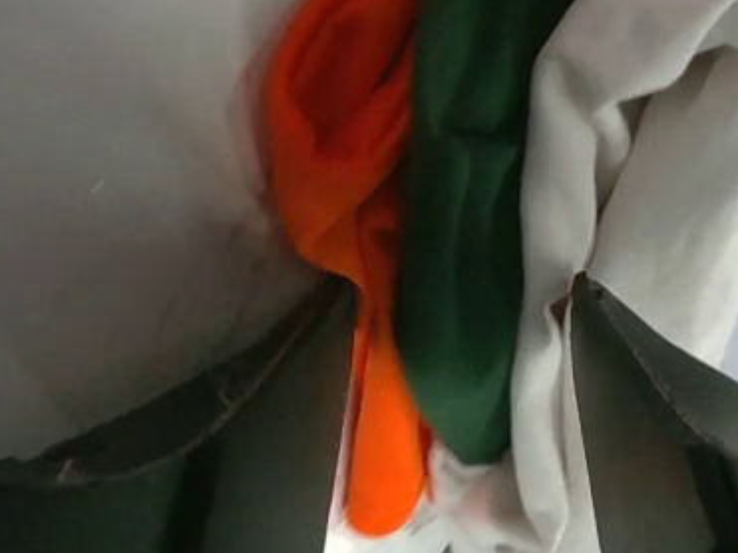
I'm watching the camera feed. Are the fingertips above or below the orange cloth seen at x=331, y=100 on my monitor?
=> Below
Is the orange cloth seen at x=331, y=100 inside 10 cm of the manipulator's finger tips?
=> Yes
